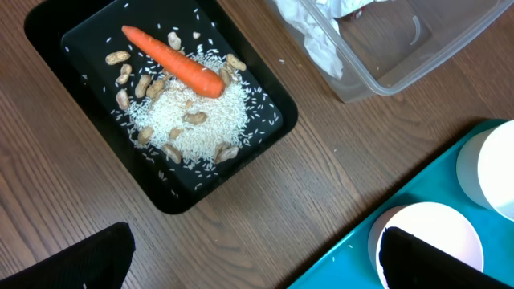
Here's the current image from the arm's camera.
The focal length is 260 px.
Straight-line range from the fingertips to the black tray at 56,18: 35.2 cm.
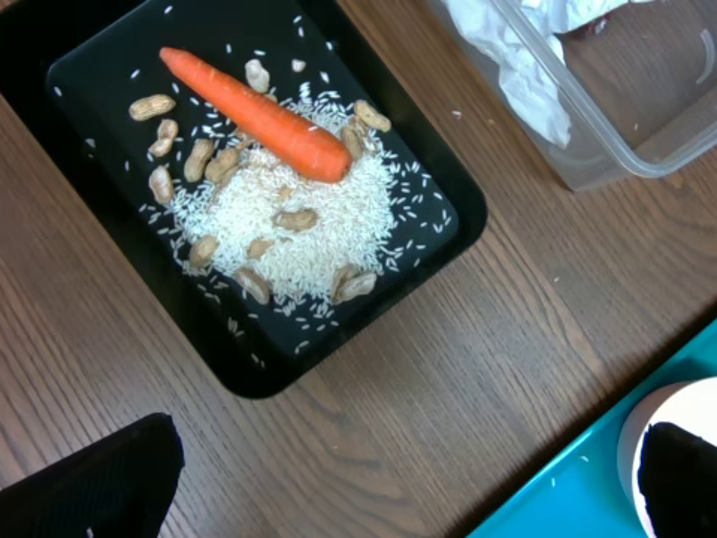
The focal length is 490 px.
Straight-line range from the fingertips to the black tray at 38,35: 35.2 cm.
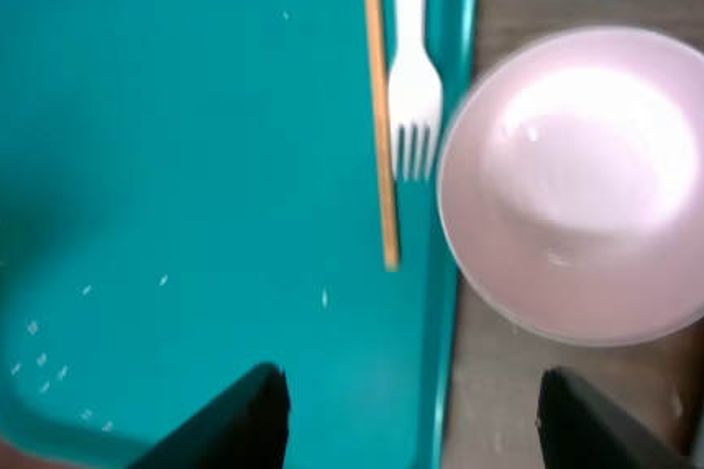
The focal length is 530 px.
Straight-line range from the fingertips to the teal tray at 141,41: 25.1 cm.
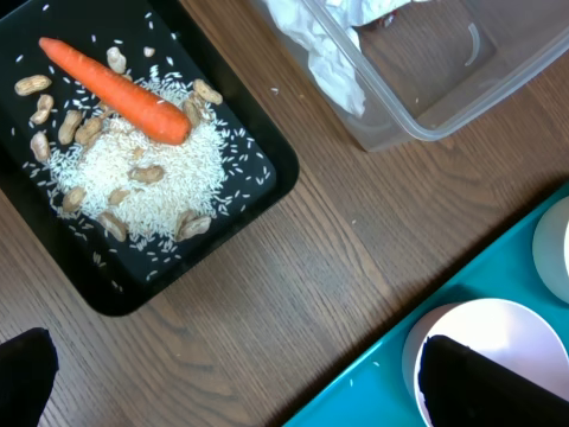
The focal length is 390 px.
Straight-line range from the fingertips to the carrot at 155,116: 22.7 cm.
